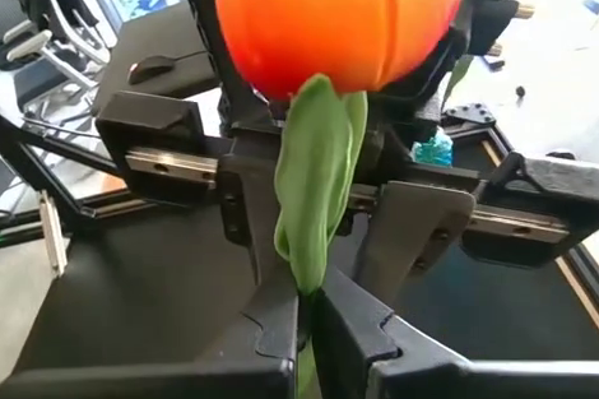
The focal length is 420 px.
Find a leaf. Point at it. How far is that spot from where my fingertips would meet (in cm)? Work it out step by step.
Where the fingertips would meet: pixel (313, 280), depth ≈ 10.9 cm
Leaf: pixel (314, 184), depth ≈ 8.8 cm
Forward = object depth − fingertip depth = 8.8 − 10.9 = -2.1 cm
Right of the fingertips ≈ -0.2 cm
Down from the fingertips ≈ -2.4 cm
Total distance = √(forward² + right² + down²) = √((-2.1)² + (-0.2)² + (-2.4)²) = 3.2 cm
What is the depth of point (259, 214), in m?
0.141
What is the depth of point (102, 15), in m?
2.880
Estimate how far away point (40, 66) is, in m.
2.529
